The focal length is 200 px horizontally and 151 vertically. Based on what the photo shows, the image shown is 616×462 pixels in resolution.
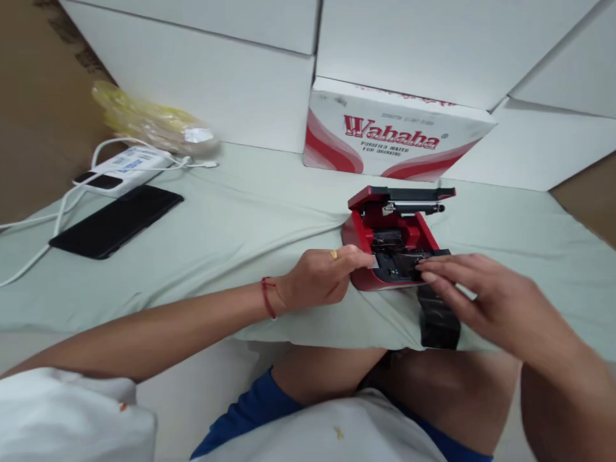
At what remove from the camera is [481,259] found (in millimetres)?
187

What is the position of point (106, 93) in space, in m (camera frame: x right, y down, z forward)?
(-0.320, -0.293, 0.372)

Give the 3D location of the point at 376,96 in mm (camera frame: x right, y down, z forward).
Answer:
(117, -299, 330)

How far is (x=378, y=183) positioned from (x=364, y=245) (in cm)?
26.6

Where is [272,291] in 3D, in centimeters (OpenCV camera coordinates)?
(-4.2, 9.7, 25.6)

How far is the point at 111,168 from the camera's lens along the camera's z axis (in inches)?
15.23

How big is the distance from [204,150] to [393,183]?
41.7cm

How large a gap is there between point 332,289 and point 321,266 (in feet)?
0.134

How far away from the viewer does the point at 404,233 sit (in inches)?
12.23

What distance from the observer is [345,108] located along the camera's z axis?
336 millimetres

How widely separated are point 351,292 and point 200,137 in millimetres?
444

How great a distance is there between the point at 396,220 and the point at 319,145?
0.846 ft

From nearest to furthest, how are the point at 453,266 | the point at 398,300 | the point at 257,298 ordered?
the point at 453,266, the point at 257,298, the point at 398,300

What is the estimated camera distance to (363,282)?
307 mm

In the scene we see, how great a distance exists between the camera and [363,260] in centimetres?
19.8

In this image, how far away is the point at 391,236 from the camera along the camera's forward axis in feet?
1.037

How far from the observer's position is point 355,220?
29.0 centimetres

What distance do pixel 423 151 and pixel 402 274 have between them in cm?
35.2

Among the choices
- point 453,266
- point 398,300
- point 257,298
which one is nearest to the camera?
point 453,266

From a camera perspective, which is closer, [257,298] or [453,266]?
[453,266]

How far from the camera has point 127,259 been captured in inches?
12.83

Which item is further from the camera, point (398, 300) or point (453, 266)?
point (398, 300)
